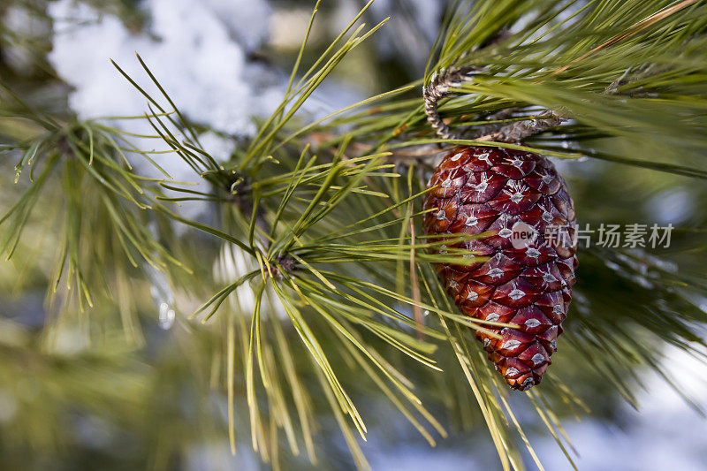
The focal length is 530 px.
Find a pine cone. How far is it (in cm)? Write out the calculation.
Position in the image: (507, 251)
Opposite edges: (482, 147), (535, 383)
Size in the image = sqrt((535 - 482)**2 + (383 - 147)**2) = 242 px
True size ~ 8.0 cm
Depth = focal length * true size / size in the image = 530 * 8.0 / 242 = 17.5 cm
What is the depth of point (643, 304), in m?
0.228
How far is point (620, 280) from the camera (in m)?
0.235
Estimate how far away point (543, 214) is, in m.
0.175
